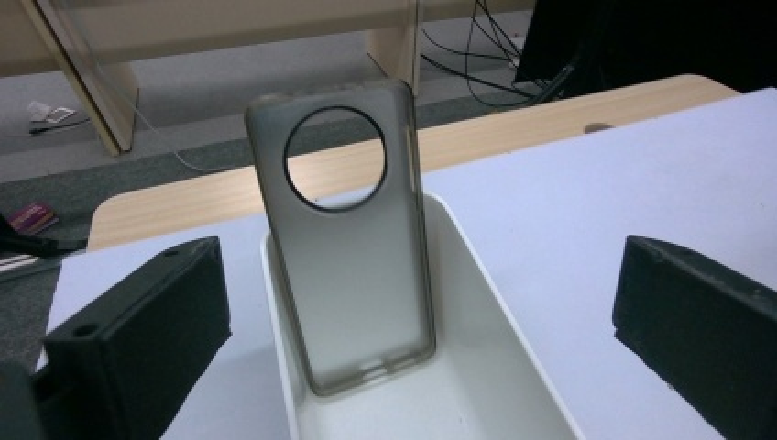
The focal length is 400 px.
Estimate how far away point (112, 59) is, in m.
1.309
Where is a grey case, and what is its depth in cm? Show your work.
Position in the image: (352, 250)
Opposite edges: (278, 250), (423, 217)
Apparent size = √((423 - 278)² + (250 - 217)²) = 149 px
Real size ≈ 7.7 cm
Depth = focal length × real size / apparent size = 400 × 7.7 / 149 = 20.7 cm
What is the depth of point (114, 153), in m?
1.498
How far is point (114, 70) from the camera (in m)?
1.606
